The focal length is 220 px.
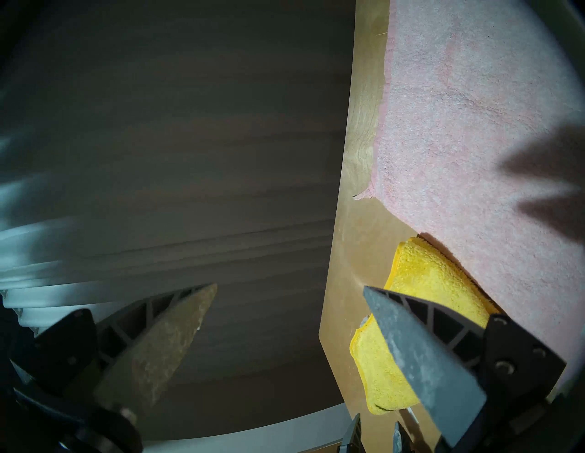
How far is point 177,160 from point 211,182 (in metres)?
0.157

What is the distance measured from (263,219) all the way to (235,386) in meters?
1.897

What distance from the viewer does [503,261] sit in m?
0.161

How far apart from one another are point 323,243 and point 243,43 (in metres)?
1.016

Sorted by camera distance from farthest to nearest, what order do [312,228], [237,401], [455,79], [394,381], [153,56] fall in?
[237,401]
[312,228]
[153,56]
[394,381]
[455,79]

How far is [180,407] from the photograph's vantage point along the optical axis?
1.799 m

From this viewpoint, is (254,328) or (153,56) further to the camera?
(254,328)

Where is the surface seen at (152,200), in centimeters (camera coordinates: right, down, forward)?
(-58.3, -10.2, 90.6)

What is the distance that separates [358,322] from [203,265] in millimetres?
928

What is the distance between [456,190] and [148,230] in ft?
3.701

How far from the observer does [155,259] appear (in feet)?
3.521

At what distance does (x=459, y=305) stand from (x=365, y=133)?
27.0cm

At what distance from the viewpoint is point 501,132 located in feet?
0.474

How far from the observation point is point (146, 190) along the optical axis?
874 millimetres

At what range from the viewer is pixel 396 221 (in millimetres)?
305

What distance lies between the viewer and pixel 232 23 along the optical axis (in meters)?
0.619

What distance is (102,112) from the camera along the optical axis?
66.2 centimetres

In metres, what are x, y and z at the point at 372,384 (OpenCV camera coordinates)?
(0.168, 0.322, 0.405)

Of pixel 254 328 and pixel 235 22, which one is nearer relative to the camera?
pixel 235 22

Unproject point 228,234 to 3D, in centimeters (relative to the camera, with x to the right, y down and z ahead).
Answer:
(-30.2, 4.7, 109.8)

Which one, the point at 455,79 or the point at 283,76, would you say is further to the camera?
the point at 283,76

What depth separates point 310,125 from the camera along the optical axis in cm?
89.2

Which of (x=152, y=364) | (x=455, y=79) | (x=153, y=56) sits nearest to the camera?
(x=152, y=364)
